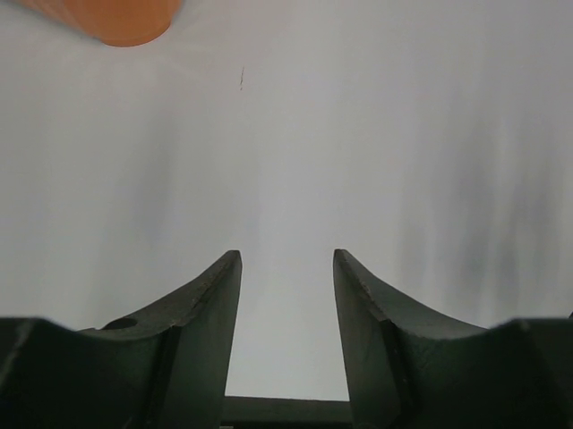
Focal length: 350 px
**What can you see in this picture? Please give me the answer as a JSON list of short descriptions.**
["orange object with a rounded end, partly in view", "pale grey-white surface", "two black gripper fingers", "small dark mark on the pale surface"]

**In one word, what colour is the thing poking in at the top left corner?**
Orange

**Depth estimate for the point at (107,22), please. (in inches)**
11.4 inches

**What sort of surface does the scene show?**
It shows a plain, pale grey-white surface with soft shadows on it.

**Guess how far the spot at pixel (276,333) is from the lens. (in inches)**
13.7 inches

